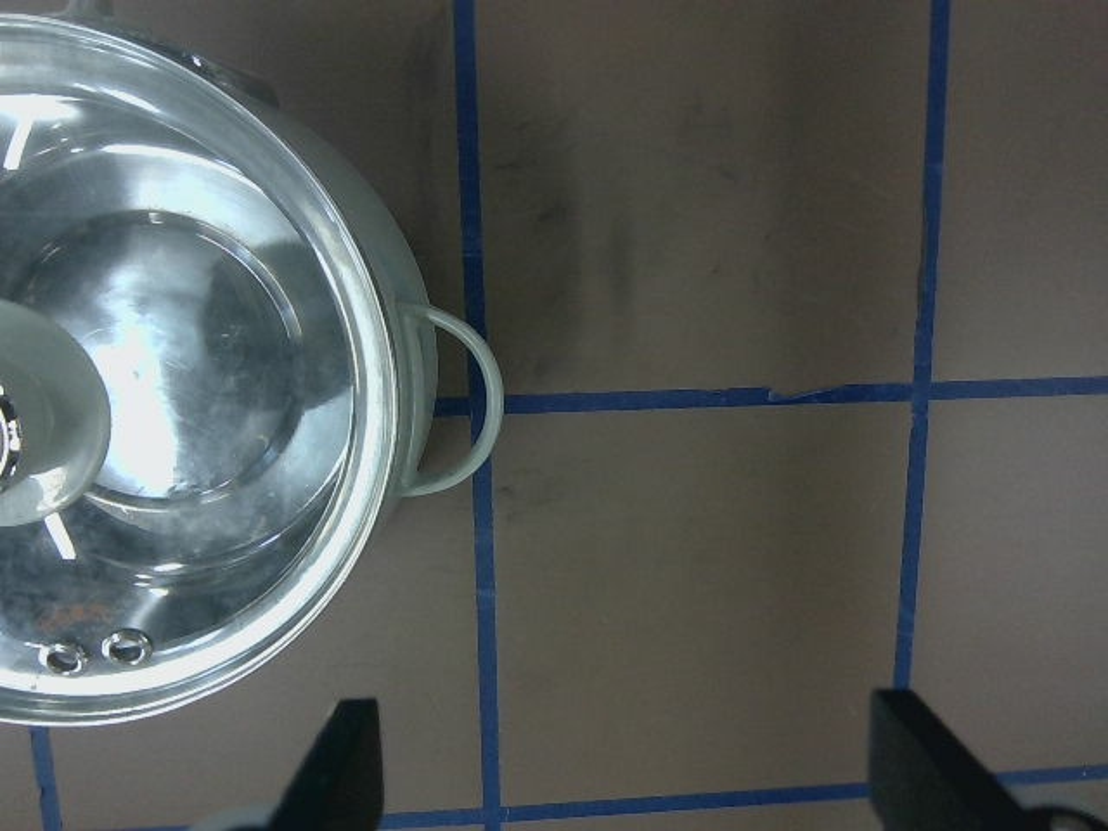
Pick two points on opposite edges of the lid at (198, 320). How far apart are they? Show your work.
Real span: about 21.2 cm
Edges: (198, 78), (198, 695)
Apparent span = 695 - 78 = 617 px
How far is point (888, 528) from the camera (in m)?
0.442
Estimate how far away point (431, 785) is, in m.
0.450
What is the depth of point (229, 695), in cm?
43.2
